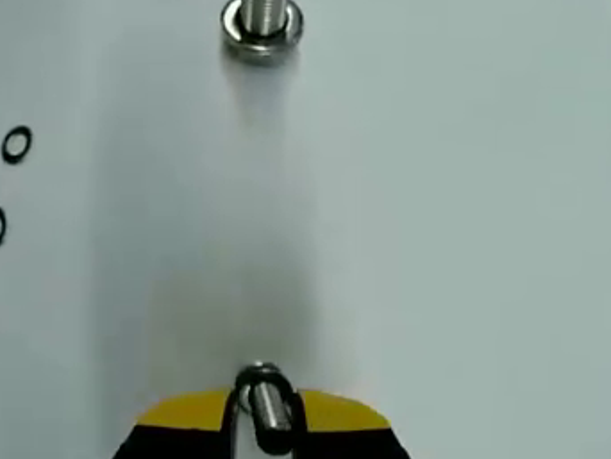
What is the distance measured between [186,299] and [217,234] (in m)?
0.027

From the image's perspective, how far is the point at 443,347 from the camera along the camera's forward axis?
0.151 meters

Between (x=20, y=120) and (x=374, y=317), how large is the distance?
0.591ft

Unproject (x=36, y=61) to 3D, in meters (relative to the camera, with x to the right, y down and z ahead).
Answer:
(-0.129, -0.085, 0.139)

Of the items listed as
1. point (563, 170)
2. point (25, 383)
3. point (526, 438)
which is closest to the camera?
point (25, 383)

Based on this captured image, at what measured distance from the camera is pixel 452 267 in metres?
0.157

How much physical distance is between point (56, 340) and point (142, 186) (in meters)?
0.073

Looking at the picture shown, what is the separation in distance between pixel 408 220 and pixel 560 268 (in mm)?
97

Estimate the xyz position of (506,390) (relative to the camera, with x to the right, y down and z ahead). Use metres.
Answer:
(0.100, 0.076, 0.154)

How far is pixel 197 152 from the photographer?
5.73 inches

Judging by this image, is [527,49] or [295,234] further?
[527,49]

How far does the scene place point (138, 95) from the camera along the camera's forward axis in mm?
145

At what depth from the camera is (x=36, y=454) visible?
0.113 meters

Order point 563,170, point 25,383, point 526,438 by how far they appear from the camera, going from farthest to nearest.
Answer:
1. point 563,170
2. point 526,438
3. point 25,383

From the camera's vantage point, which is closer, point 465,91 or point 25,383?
point 25,383

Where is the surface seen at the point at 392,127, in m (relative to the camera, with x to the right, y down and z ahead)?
(0.039, -0.045, 0.162)

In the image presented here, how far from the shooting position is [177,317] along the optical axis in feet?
0.441

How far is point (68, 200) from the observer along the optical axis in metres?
0.133

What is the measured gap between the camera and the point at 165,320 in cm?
13.3

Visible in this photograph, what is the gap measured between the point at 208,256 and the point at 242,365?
0.044 meters

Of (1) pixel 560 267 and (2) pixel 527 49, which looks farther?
(2) pixel 527 49

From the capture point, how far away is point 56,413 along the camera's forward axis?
0.388 ft
